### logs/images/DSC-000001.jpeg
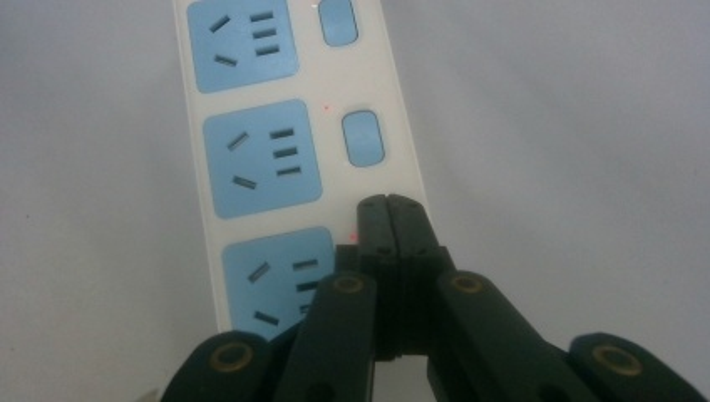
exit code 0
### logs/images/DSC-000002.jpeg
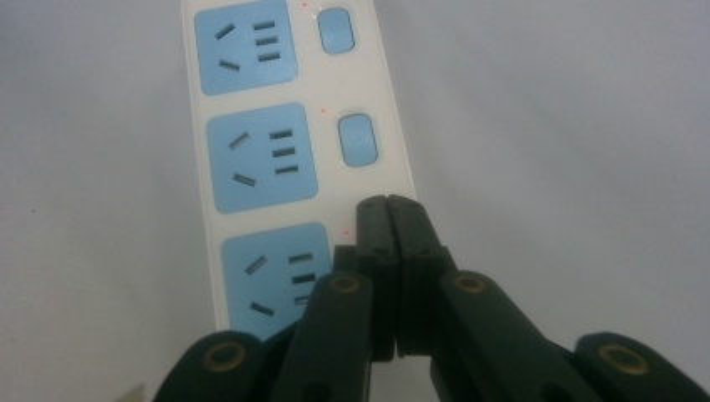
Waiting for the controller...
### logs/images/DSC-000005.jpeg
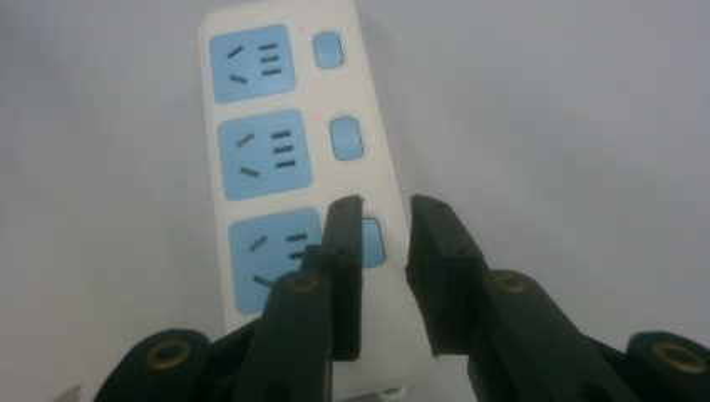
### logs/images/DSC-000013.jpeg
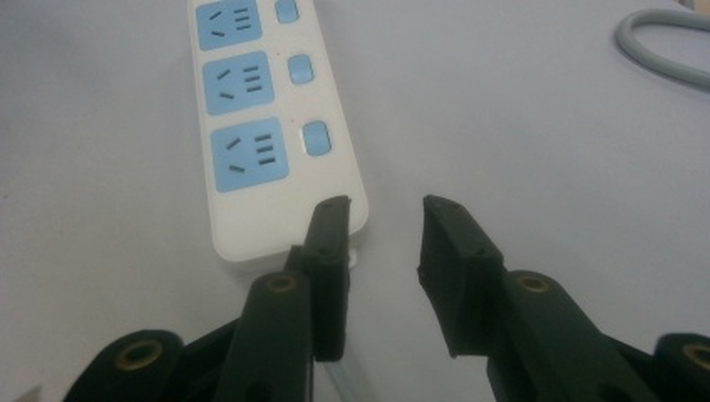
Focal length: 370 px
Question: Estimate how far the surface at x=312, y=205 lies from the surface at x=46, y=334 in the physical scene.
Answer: 147 millimeters

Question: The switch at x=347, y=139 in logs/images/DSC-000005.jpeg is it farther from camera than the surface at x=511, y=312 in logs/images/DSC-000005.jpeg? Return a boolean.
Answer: true

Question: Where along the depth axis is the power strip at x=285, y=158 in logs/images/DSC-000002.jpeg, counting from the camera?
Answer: 121 millimeters

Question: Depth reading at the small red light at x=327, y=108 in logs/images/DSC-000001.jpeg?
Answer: 117 millimeters

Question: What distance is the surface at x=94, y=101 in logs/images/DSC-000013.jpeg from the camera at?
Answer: 221 millimeters

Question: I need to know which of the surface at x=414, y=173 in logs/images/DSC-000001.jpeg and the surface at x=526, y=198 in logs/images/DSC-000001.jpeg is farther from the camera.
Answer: the surface at x=526, y=198 in logs/images/DSC-000001.jpeg

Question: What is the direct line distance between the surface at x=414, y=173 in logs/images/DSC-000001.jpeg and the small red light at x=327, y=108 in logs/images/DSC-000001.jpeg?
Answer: 35 millimeters

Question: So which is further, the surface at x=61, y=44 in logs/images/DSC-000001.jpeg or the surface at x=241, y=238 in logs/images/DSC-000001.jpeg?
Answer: the surface at x=61, y=44 in logs/images/DSC-000001.jpeg

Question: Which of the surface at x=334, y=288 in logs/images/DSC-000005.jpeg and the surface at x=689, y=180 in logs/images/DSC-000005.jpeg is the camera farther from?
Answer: the surface at x=689, y=180 in logs/images/DSC-000005.jpeg

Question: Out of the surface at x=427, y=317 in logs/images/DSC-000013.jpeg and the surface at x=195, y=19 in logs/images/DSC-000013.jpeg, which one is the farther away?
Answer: the surface at x=195, y=19 in logs/images/DSC-000013.jpeg

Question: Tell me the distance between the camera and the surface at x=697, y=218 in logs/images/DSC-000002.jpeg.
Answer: 145 millimeters

